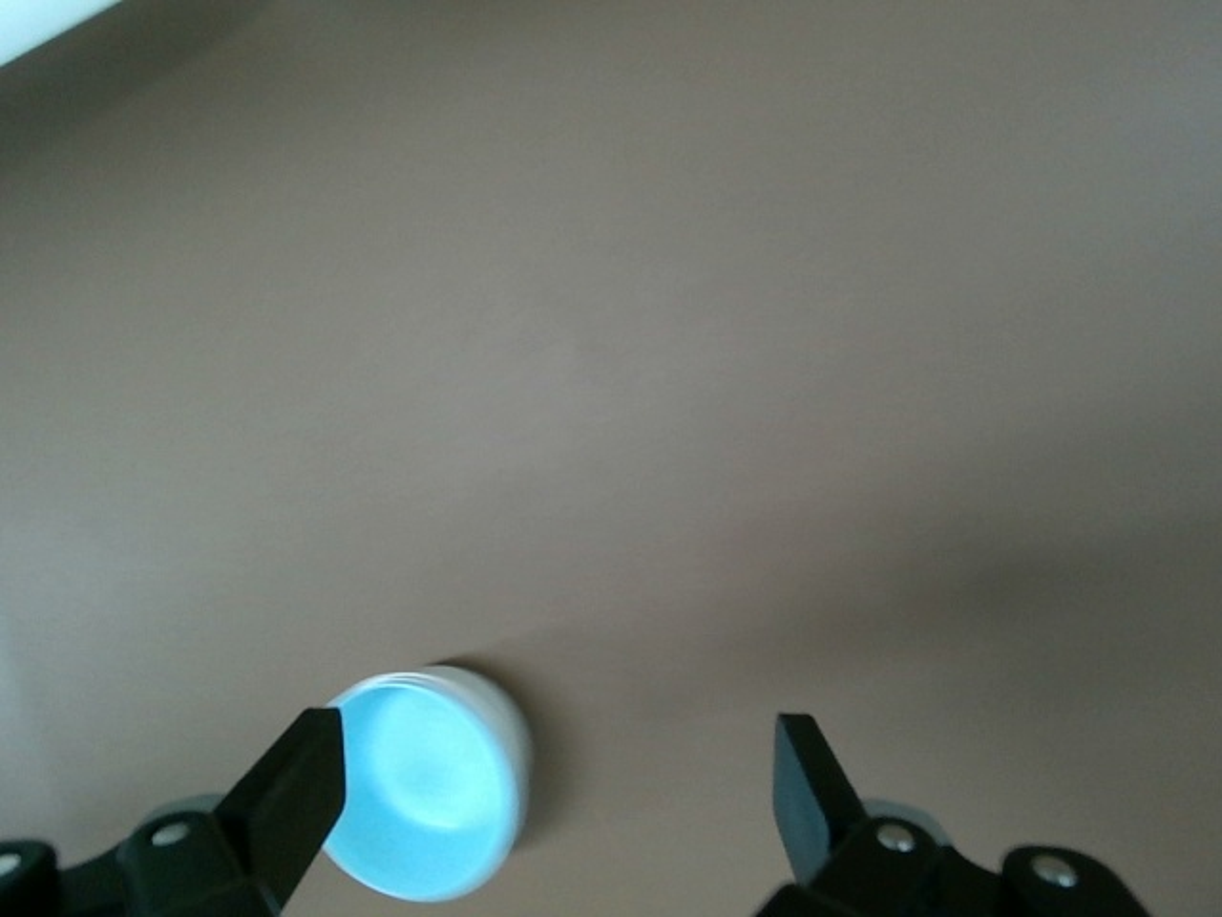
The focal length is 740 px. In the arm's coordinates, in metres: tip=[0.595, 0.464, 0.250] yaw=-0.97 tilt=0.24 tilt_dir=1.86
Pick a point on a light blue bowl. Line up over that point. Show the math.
Light blue bowl: pixel (434, 736)
Where the gripper would land: (693, 549)
Error right in the picture ≈ -0.144 m
Error up in the picture ≈ -0.104 m
Picture right, in the arm's axes = (cos(yaw), sin(yaw)) = (cos(-0.97), sin(-0.97)) = (0.565, -0.825)
Picture up, in the arm's axes = (-sin(yaw), cos(yaw)) = (0.825, 0.565)
Move = error right * picture right + error up * picture up = -0.144 * (0.565, -0.825) + (-0.104) * (0.825, 0.565) = (-0.167, 0.060) m
New position = tip + move = (0.595, 0.464) + (-0.167, 0.060) = (0.428, 0.524) m
Distance to move = sqrt((-0.167)^2 + 0.060^2) = 0.177 m
Lined up already (within 0.02 m)? 0.177 >= 0.02, so no
